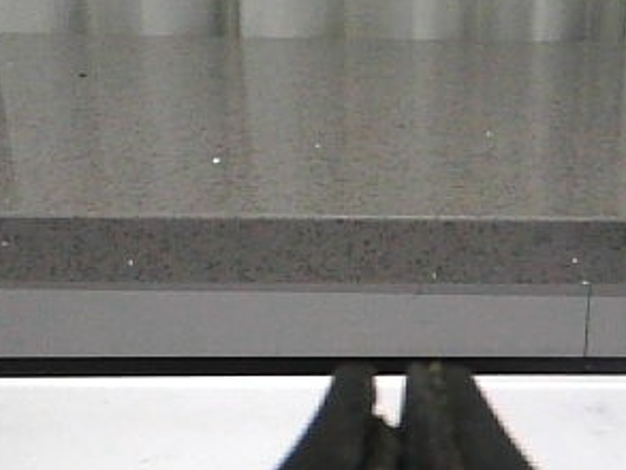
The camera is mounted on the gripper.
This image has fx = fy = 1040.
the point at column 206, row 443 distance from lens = 54.1 centimeters
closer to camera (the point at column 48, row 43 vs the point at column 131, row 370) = the point at column 131, row 370
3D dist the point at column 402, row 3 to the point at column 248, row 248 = 65.8 centimeters
